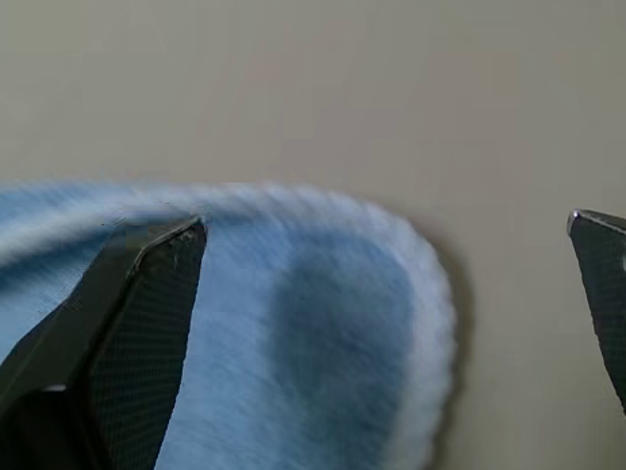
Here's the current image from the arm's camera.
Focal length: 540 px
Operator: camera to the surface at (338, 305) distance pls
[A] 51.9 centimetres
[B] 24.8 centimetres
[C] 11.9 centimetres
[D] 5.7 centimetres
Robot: [C] 11.9 centimetres
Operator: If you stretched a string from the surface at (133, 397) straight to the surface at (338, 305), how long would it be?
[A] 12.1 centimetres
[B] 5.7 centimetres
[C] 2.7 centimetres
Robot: [B] 5.7 centimetres
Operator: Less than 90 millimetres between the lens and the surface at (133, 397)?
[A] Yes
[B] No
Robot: [A] Yes
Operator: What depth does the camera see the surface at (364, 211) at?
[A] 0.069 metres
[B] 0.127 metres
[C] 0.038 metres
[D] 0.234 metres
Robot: [B] 0.127 metres
